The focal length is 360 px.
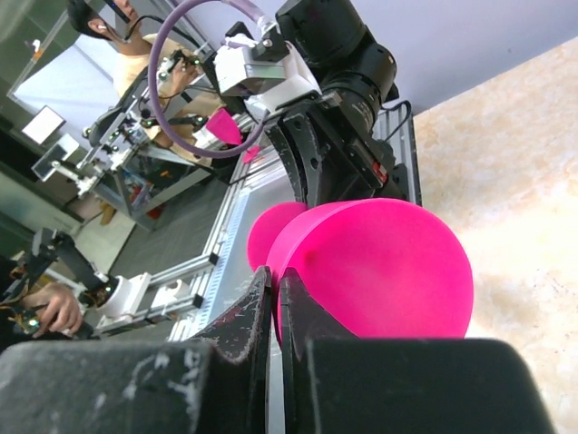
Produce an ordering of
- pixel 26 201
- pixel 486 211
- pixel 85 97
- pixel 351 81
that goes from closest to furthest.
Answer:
1. pixel 351 81
2. pixel 486 211
3. pixel 85 97
4. pixel 26 201

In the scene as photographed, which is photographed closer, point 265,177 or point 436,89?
point 436,89

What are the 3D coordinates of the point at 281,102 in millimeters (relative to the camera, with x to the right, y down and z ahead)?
(-6, -94, 293)

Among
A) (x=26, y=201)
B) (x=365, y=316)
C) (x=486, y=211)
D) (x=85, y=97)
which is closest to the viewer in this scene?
(x=365, y=316)

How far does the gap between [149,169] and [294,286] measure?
12.200 feet

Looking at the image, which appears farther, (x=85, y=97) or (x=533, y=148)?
(x=85, y=97)

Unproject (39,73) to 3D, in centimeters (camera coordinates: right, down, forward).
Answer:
(-238.3, -137.4, 337.0)

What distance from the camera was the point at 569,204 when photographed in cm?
42.7

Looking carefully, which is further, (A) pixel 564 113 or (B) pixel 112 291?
(B) pixel 112 291

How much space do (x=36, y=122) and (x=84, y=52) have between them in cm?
85.5

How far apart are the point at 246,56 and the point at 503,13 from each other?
62.1 centimetres

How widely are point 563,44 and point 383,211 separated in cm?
67.8

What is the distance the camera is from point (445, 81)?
74.0 centimetres

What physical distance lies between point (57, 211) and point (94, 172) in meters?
2.28

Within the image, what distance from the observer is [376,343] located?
34 mm

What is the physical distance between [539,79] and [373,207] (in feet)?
2.02

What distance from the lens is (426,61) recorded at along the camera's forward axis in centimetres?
71.9

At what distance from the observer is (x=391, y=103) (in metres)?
0.81

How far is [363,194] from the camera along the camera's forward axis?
1.026 feet

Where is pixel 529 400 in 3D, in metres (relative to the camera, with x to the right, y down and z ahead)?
(0.021, 0.016, 0.031)

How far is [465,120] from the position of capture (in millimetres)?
638

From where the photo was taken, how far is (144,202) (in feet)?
11.93

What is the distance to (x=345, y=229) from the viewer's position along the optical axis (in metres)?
0.15
